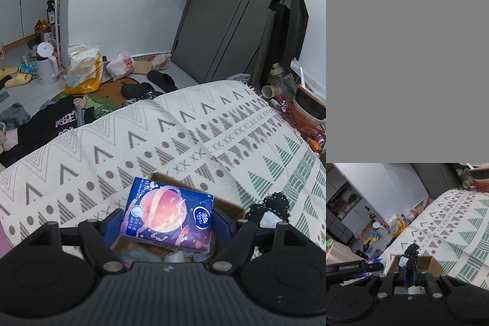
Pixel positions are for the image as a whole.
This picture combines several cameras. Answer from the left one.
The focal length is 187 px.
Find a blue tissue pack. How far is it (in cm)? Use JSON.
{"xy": [169, 216], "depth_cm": 13.5}
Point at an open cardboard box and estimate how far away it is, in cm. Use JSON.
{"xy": [230, 208], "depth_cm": 26.0}
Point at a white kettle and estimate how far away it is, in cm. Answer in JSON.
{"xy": [46, 63], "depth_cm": 86.3}
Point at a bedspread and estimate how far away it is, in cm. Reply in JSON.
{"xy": [195, 135], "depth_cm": 43.7}
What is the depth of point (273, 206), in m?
0.164
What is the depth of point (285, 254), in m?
0.058
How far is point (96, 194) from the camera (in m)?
0.315
